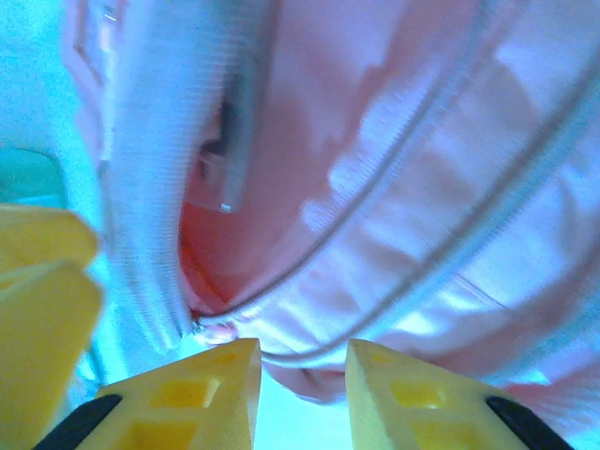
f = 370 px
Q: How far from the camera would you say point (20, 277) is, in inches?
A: 3.0 inches
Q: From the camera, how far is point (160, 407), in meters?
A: 0.063 meters
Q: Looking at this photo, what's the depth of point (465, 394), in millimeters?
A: 65 millimeters
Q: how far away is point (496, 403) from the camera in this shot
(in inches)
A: 2.4 inches
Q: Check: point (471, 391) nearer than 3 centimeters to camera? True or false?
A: False
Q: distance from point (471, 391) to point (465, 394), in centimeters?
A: 0.2 centimeters
